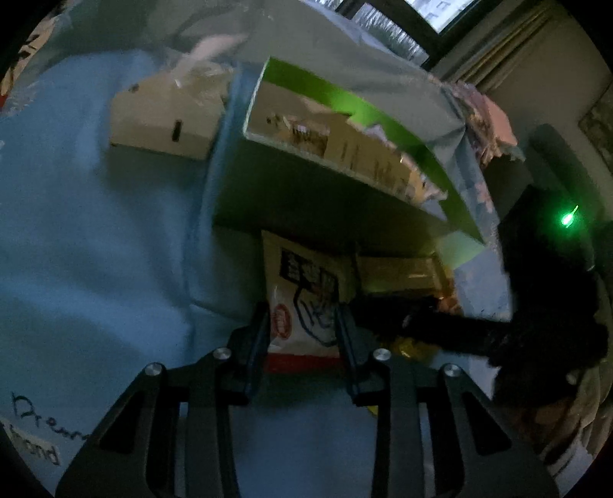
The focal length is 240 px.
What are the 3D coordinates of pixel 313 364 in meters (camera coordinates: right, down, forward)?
(0.004, 0.062, 0.118)

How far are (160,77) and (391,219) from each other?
0.711 feet

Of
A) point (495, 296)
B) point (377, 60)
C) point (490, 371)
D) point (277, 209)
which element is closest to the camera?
point (277, 209)

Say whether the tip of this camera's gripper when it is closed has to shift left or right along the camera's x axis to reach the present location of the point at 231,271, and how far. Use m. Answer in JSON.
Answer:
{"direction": "left", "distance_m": 0.045}

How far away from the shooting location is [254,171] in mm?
125

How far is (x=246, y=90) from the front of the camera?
0.241m

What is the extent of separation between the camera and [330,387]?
12.5cm

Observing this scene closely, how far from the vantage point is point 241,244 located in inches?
5.88

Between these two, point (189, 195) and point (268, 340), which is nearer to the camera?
point (268, 340)

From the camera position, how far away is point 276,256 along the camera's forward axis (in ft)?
0.465

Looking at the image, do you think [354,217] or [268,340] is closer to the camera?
[268,340]

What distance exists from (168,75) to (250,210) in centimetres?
13.7

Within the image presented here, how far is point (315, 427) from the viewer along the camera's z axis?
0.351 feet

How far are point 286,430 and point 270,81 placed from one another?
12.92 inches

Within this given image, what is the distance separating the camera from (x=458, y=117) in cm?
57.2

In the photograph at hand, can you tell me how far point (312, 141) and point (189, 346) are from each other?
16.7 cm

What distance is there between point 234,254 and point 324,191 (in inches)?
2.68

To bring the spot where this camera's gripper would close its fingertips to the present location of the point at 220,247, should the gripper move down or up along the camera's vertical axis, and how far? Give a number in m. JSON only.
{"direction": "up", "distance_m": 0.037}

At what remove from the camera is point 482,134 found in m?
0.571

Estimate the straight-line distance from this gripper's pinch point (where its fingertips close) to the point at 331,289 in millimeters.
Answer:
31

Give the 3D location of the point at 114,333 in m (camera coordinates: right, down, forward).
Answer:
(-0.096, 0.041, 0.082)

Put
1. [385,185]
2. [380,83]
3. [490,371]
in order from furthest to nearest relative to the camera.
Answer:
[380,83]
[490,371]
[385,185]

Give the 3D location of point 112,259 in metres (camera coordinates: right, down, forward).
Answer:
(-0.109, 0.005, 0.098)

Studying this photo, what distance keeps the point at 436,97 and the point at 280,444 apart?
800 millimetres

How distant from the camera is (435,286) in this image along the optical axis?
0.621ft

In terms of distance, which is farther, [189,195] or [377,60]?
[377,60]

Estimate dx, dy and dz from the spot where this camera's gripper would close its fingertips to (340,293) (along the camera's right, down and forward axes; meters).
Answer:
(0.024, -0.006, 0.027)
